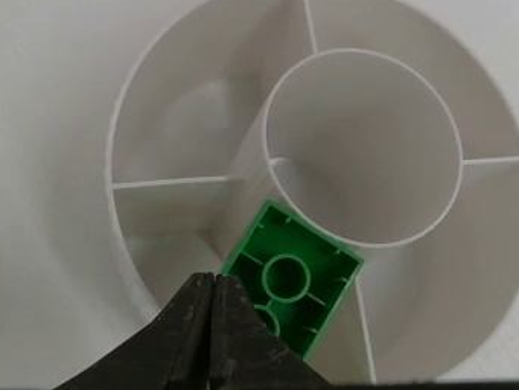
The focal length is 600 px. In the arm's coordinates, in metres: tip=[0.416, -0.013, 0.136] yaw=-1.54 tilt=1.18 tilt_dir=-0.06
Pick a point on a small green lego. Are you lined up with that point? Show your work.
Small green lego: at (296, 273)
Where the gripper would land if it went straight down: (163, 333)
Offset right in the image ≈ 0.025 m
Offset up in the image ≈ 0.006 m
Image right, in the arm's axes = (cos(yaw), sin(yaw)) = (cos(-1.54), sin(-1.54)) = (0.031, -1.000)
Image up, in the arm's axes = (-sin(yaw), cos(yaw)) = (1.000, 0.031)
Move = offset right · image right + offset up · image up = 0.025 · (0.031, -1.000) + 0.006 · (1.000, 0.031) = (0.007, -0.025) m
Target = tip + move = (0.416, -0.013) + (0.007, -0.025) = (0.423, -0.038) m
Distance to move = √(0.007² + (-0.025)²) = 0.026 m
Lined up (within 0.02 m)? 0.026 ≥ 0.02, so no
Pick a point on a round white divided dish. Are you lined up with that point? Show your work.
Round white divided dish: at (315, 95)
Where the gripper would land if it went straight down: (163, 333)
Offset right in the image ≈ 0.044 m
Offset up in the image ≈ 0.078 m
Image right, in the arm's axes = (cos(yaw), sin(yaw)) = (cos(-1.54), sin(-1.54)) = (0.031, -1.000)
Image up, in the arm's axes = (-sin(yaw), cos(yaw)) = (1.000, 0.031)
Move = offset right · image right + offset up · image up = 0.044 · (0.031, -1.000) + 0.078 · (1.000, 0.031) = (0.079, -0.042) m
Target = tip + move = (0.416, -0.013) + (0.079, -0.042) = (0.495, -0.055) m
Distance to move = √(0.079² + (-0.042)²) = 0.089 m
Lined up (within 0.02 m)? 0.089 ≥ 0.02, so no
